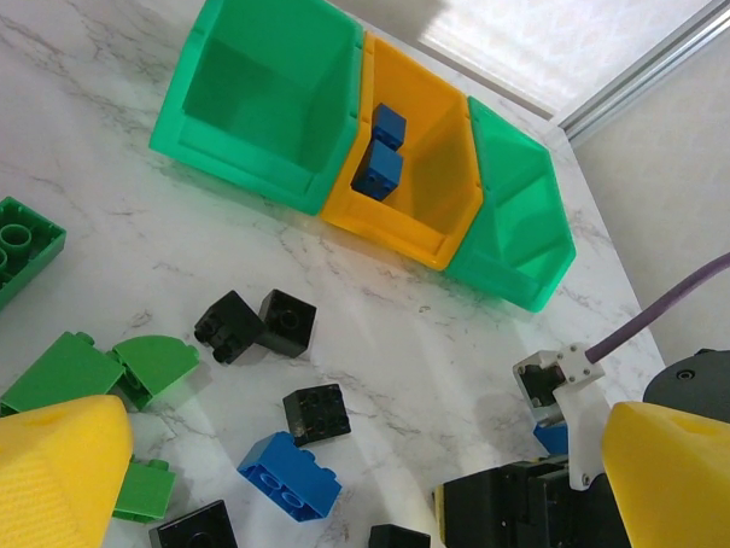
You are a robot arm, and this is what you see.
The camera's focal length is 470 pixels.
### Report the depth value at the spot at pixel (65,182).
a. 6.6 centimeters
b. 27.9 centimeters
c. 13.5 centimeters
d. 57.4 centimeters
b

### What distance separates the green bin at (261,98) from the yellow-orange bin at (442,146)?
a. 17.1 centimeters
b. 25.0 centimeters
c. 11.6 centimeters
a

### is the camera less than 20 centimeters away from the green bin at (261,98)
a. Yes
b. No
b

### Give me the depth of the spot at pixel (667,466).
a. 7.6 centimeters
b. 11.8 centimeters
a

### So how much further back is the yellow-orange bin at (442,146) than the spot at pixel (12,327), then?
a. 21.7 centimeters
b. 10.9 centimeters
a

